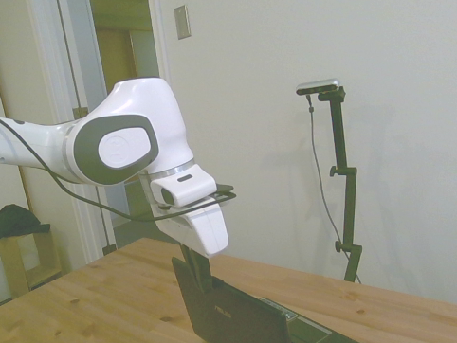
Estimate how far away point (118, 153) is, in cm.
46.1
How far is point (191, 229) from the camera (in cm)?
52.0
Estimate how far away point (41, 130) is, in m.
0.530
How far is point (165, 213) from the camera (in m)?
0.609
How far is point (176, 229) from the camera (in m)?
0.579
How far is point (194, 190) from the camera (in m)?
0.495
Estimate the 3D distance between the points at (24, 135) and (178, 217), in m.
0.243
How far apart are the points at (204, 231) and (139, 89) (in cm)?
20.6
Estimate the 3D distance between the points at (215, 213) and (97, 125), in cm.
18.9
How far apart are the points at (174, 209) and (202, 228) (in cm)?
5.2
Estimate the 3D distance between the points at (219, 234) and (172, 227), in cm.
11.7
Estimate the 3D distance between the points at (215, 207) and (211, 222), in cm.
2.0
